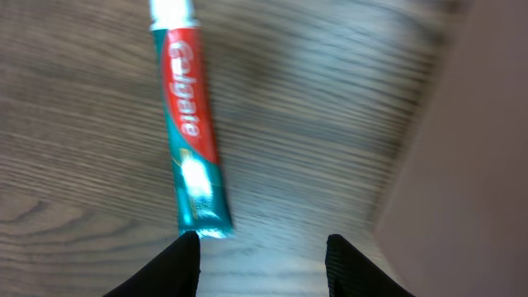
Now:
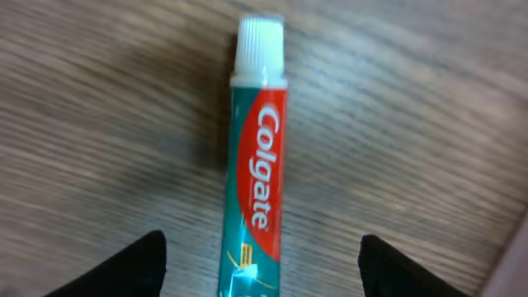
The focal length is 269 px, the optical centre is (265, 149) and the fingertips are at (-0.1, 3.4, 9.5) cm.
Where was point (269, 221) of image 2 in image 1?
[199, 130]
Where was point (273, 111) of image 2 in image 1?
[184, 45]
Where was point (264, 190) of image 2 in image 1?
[189, 106]
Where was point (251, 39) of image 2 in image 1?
out of view
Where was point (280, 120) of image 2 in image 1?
[195, 52]
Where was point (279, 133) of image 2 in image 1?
[194, 62]
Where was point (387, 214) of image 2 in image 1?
[302, 124]
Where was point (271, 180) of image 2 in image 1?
[194, 98]
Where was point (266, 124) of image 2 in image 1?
[182, 55]
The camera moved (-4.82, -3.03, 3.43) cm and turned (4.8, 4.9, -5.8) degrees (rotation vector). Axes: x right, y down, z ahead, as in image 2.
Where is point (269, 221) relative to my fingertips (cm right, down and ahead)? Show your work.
Same point in image 1: (199, 130)
Lens distortion: small
With the camera's turn undone = (199, 130) rotated by (-4.8, -4.9, 5.8) degrees = (176, 144)
Shift in x = 176 - 269 = -93 px
Pixels from centre = 176 - 265 = -89 px
Depth = (focal length × move right - pixels from centre × move ahead) / shift = (269 × (-4.82) - (-89) × 3.43) / (-93) = (-1296.58 - (-305.27)) / (-93) = -991.31 / (-93) = 10.7 cm
Right of the camera = (x - centre x) × depth / focal length = (269 - 265) × 10.7 / 269 = 0.2 cm
Down from the camera = (y - centre y) × depth / focal length = (221 - 149) × 10.7 / 269 = 2.9 cm
Offset = (right, down, depth) - fingertips = (0.2, 2.9, 10.7) - (-0.1, 3.4, 9.5) = (0.3, -0.5, 1.2) cm
Between the fingers? maybe
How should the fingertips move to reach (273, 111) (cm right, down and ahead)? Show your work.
Same point in image 1: (184, 45)
Lens distortion: small
With the camera's turn undone = (184, 45) rotated by (-4.8, -4.9, 5.8) degrees = (171, 59)
Shift in x = 171 - 273 = -102 px
Pixels from centre = 171 - 265 = -94 px
Depth = (focal length × move right - pixels from centre × move ahead) / shift = (269 × (-4.82) - (-94) × 3.43) / (-102) = (-1296.58 - (-322.42)) / (-102) = -974.16 / (-102) = 9.6 cm
Right of the camera = (x - centre x) × depth / focal length = (273 - 265) × 9.6 / 269 = 0.3 cm
Down from the camera = (y - centre y) × depth / focal length = (111 - 149) × 9.6 / 269 = -1.4 cm
Offset = (right, down, depth) - fingertips = (0.3, -1.4, 9.6) - (-0.1, 3.4, 9.5) = (0.4, -4.8, 0.1) cm
Between the fingers? no
